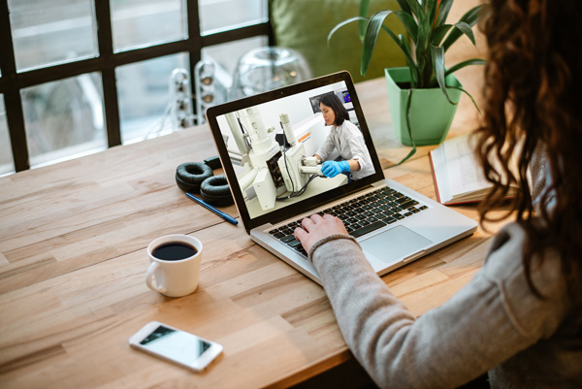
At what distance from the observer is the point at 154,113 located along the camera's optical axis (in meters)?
2.59

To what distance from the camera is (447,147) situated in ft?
4.79

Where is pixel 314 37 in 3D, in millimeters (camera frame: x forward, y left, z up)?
(2291, -93, 613)

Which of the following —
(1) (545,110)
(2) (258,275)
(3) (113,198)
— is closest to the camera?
(1) (545,110)

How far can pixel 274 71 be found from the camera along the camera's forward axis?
2.26 m

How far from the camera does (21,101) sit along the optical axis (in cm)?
209

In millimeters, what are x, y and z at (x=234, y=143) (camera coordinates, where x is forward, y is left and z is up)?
(1122, 108, 98)

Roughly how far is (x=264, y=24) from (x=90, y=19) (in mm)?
725

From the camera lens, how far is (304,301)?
967 millimetres

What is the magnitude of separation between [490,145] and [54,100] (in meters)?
1.87

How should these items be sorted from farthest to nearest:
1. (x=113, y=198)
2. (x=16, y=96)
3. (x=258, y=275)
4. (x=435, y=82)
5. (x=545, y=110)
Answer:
(x=16, y=96) → (x=435, y=82) → (x=113, y=198) → (x=258, y=275) → (x=545, y=110)

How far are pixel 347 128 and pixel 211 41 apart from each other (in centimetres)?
135

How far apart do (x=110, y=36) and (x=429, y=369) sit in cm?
183

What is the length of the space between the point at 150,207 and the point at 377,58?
134 centimetres

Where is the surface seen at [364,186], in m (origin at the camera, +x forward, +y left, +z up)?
(1.28, -0.16, 0.02)

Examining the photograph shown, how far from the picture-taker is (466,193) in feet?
4.08

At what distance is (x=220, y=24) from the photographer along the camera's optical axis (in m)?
2.46

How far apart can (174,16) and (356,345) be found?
1873 millimetres

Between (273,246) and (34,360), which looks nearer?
(34,360)

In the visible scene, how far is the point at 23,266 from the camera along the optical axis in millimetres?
1067

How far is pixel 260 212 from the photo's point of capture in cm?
114

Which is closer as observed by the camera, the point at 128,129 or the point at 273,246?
the point at 273,246

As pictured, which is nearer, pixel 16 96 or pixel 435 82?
pixel 435 82
